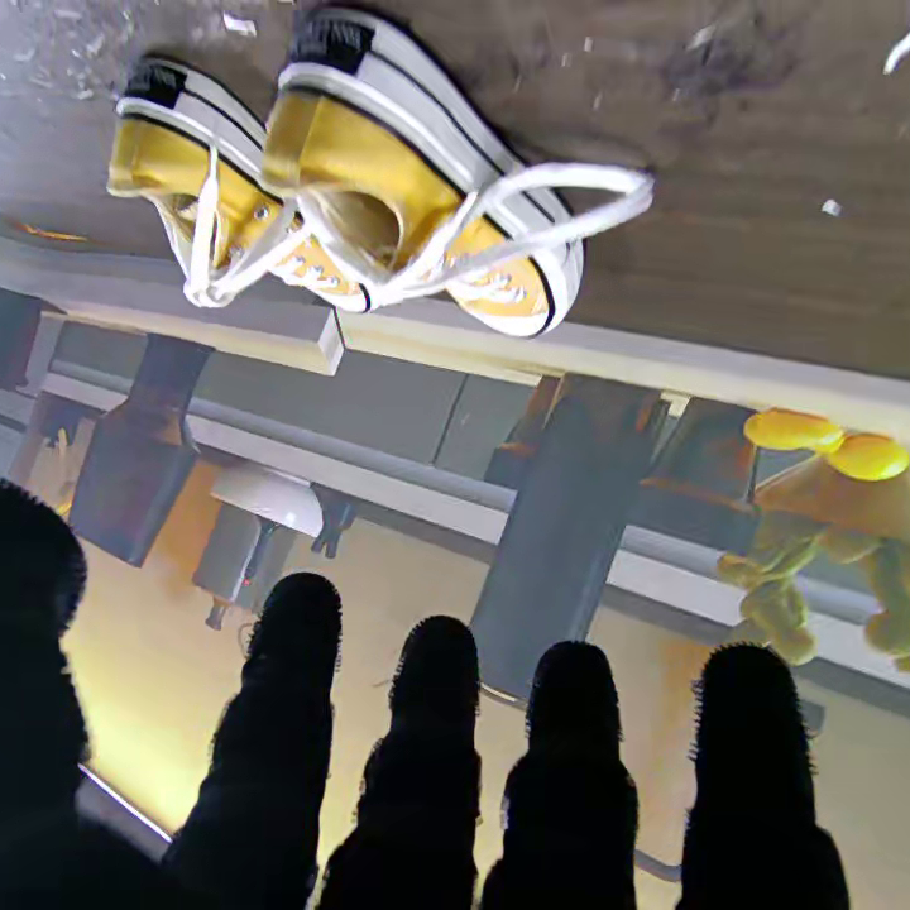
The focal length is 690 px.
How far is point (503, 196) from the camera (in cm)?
30.1
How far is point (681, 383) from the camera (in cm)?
47.6
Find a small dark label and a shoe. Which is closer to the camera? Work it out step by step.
Small dark label: at (330, 39), depth ≈ 25.8 cm
Shoe: at (437, 216), depth ≈ 29.6 cm
Comparison: 25.8 < 29.6
Closer: small dark label
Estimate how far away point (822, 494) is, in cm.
42.5
